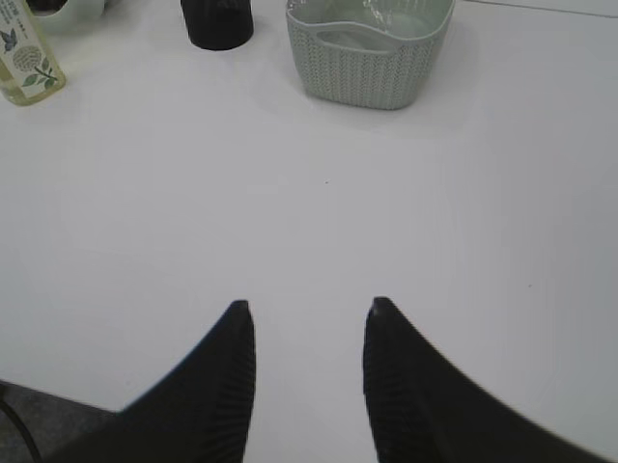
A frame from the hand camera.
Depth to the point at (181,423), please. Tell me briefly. Its depth is about 6.9 centimeters.
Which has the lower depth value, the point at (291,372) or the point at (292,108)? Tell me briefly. The nearer one is the point at (291,372).
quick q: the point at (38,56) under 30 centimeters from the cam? No.
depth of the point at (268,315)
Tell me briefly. 35.7 centimeters, roughly.
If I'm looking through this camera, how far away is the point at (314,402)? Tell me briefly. Maybe 32.0 centimeters.
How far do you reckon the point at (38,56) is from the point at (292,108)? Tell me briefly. About 26.0 centimeters apart.
